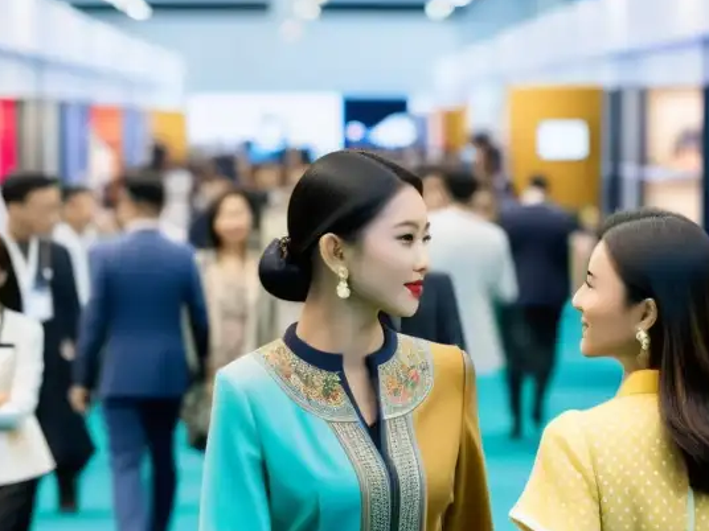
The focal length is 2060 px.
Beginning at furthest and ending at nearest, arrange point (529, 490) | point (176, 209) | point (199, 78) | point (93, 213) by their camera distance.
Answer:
point (199, 78), point (176, 209), point (93, 213), point (529, 490)

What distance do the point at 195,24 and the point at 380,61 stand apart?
4431mm

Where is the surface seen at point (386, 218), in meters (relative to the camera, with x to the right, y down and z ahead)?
(0.05, -0.07, 2.87)

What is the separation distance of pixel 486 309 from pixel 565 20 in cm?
1315

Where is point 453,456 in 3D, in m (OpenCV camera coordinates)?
(0.14, 0.27, 2.95)

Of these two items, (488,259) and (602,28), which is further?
(602,28)

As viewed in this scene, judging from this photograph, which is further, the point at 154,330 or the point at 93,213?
the point at 93,213

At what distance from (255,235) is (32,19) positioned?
10.8 meters

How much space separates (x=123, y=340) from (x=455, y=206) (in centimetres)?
375

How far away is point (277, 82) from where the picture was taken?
48.7m

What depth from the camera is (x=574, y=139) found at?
19748mm

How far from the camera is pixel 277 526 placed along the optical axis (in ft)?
9.41

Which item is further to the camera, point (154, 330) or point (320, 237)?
point (154, 330)

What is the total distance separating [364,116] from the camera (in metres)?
49.5

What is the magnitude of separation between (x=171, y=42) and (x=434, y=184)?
3756 cm

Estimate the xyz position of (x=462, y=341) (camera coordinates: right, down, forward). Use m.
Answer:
(0.40, 0.28, 7.60)

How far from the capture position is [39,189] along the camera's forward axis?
847cm

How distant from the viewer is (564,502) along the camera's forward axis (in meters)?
2.80

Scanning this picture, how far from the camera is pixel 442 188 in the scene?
11.4m

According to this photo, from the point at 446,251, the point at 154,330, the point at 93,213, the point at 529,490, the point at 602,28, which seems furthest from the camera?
the point at 602,28

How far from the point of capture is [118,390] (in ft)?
26.0

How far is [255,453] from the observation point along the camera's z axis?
285cm

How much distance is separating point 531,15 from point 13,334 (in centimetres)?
3291
